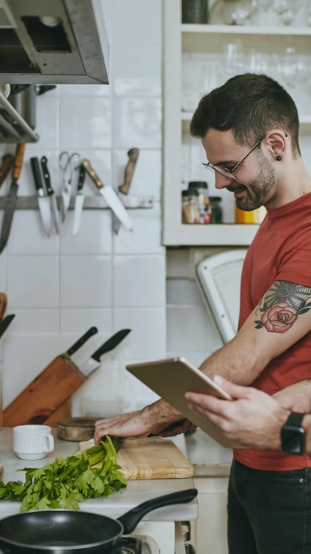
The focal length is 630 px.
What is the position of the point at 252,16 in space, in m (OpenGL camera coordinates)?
(0.32, 0.85, -2.06)

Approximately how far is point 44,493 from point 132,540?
19 cm

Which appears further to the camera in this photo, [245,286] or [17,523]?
[245,286]

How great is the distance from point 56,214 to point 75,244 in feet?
0.37

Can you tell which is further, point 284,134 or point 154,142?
point 154,142

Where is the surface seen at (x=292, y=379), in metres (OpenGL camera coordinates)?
(0.28, -0.21, -1.30)

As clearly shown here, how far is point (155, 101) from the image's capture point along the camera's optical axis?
2064 millimetres

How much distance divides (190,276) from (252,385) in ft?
2.64

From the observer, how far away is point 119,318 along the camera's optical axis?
2059 millimetres

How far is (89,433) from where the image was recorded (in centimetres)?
161

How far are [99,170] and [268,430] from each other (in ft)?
4.26

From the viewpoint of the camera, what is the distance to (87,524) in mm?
896

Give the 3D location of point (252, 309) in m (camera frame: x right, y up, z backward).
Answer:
(0.23, -0.08, -1.49)

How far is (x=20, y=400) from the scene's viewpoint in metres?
1.86

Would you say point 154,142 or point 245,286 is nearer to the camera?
point 245,286

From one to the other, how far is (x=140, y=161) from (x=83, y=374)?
2.34 ft

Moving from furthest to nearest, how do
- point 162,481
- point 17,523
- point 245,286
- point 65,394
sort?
1. point 65,394
2. point 245,286
3. point 162,481
4. point 17,523

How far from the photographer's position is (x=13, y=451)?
1.51m

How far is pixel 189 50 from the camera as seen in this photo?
2168 millimetres

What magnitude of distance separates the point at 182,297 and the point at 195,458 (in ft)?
2.12

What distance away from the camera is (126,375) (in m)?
2.02

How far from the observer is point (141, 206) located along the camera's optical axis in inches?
80.6

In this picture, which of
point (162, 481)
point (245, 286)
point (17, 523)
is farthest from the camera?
point (245, 286)
